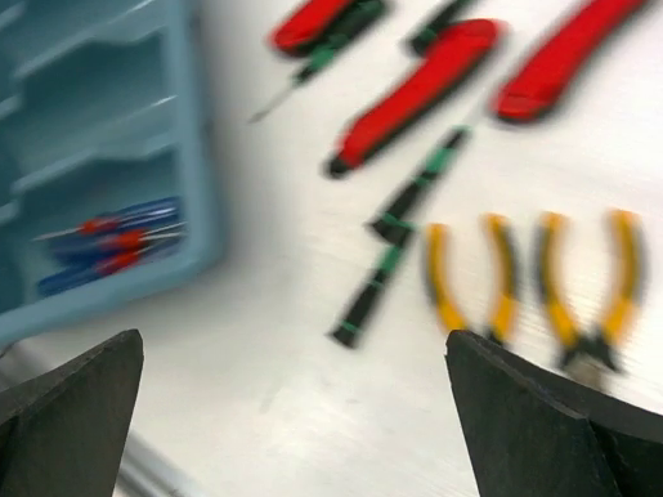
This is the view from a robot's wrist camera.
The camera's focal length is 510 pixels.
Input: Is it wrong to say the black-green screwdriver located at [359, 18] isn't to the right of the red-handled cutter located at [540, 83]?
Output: no
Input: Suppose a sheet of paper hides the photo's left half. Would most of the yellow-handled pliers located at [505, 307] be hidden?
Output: no
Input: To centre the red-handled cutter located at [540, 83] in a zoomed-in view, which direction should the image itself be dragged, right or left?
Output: left
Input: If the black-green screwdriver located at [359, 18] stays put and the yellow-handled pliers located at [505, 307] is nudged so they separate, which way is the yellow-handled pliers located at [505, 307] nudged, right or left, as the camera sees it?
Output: right
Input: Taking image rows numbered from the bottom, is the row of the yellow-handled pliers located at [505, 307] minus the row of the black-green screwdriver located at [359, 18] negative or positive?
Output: negative
